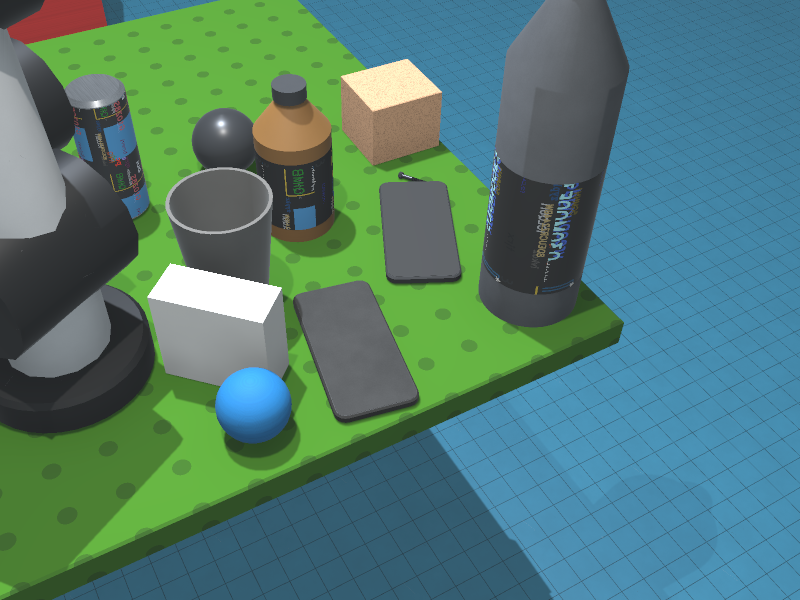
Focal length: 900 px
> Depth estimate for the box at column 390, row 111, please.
Looks like 901 millimetres.
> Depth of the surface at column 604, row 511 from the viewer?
It's roughly 1576 millimetres from the lens.
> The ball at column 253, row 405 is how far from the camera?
Approximately 649 millimetres.
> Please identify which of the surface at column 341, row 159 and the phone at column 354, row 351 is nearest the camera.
The phone at column 354, row 351 is closest.
